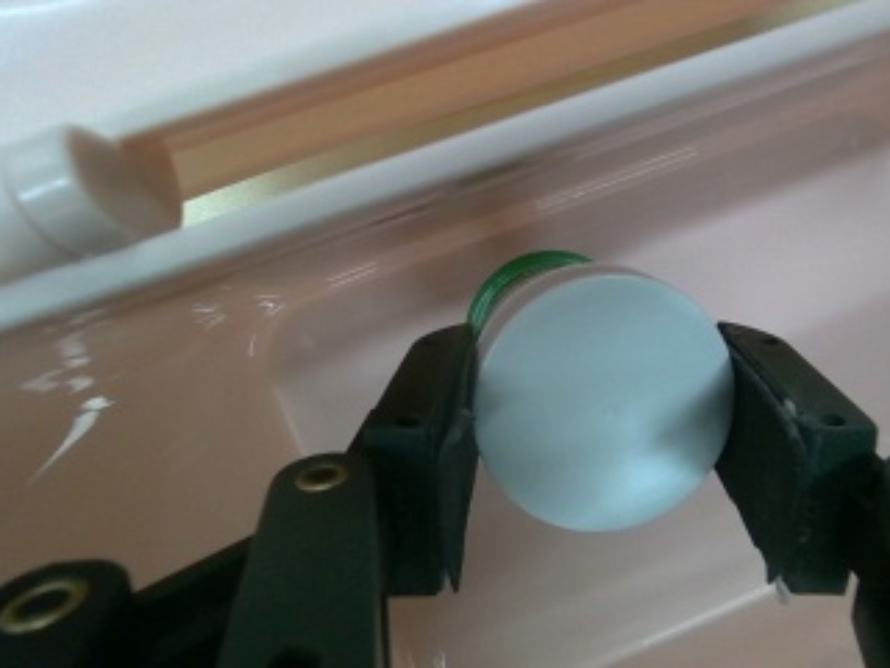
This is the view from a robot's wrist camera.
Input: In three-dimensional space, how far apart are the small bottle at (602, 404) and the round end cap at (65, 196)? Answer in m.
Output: I'd say 0.062 m.
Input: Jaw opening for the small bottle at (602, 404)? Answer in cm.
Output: Somewhere near 3.7 cm.
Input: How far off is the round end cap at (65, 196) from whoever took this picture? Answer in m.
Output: It's about 0.041 m away.
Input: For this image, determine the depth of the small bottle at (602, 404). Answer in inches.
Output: Its depth is about 3.3 in.
